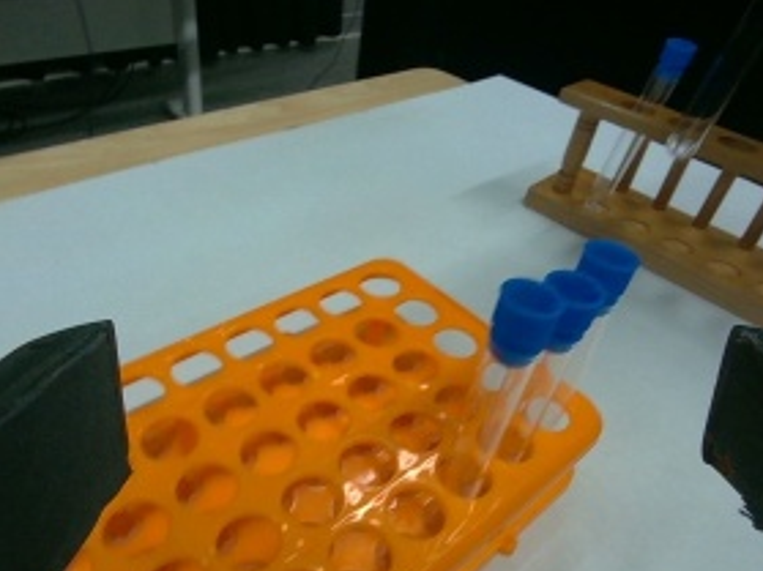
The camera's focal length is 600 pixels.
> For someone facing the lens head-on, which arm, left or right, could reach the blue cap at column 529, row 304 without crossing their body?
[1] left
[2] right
1
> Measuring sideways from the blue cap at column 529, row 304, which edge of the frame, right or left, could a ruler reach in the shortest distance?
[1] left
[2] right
2
